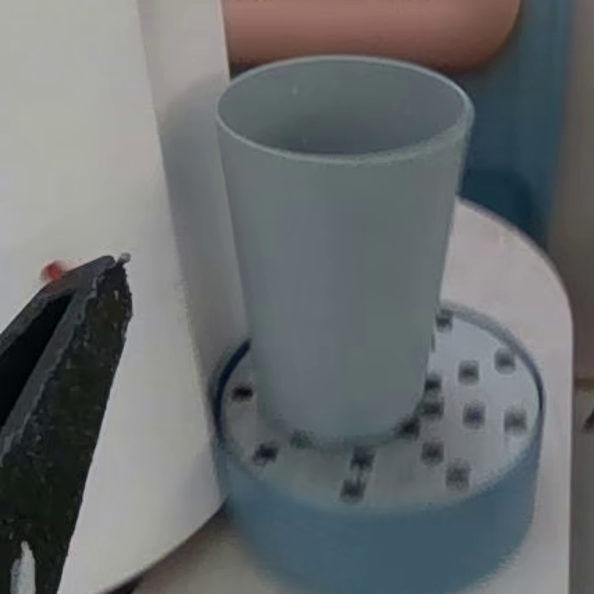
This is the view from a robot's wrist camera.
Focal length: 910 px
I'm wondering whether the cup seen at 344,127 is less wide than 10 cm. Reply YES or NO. YES.
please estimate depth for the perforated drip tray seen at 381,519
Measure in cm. About 30.0 cm.
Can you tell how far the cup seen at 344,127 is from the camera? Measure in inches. About 12.6 in from the camera.
